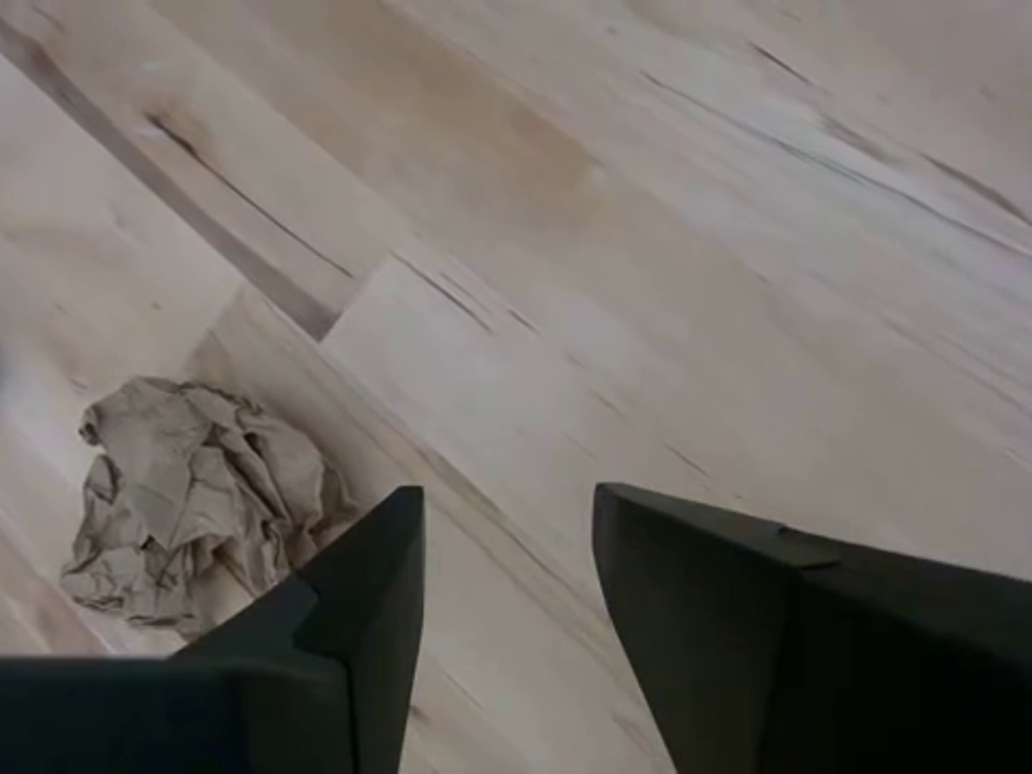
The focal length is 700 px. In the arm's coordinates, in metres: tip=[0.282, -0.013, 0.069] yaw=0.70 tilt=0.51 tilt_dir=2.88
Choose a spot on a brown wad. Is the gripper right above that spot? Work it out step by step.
Brown wad: at (192, 506)
Going straight down, the gripper lands at: (572, 476)
Error right in the image: about -0.101 m
Error up in the image: about -0.009 m
Image right, in the arm's axes = (cos(yaw), sin(yaw)) = (cos(0.70), sin(0.70)) = (0.765, 0.644)
Image up, in the arm's axes = (-sin(yaw), cos(yaw)) = (-0.644, 0.765)
Move = error right * image right + error up * image up = -0.101 * (0.765, 0.644) + (-0.009) * (-0.644, 0.765) = (-0.071, -0.072) m
Goal = tip + move = (0.282, -0.013) + (-0.071, -0.072) = (0.211, -0.085) m
Distance to move = sqrt((-0.071)^2 + (-0.072)^2) = 0.101 m
Lined up (within 0.02 m)? 0.101 >= 0.02, so no
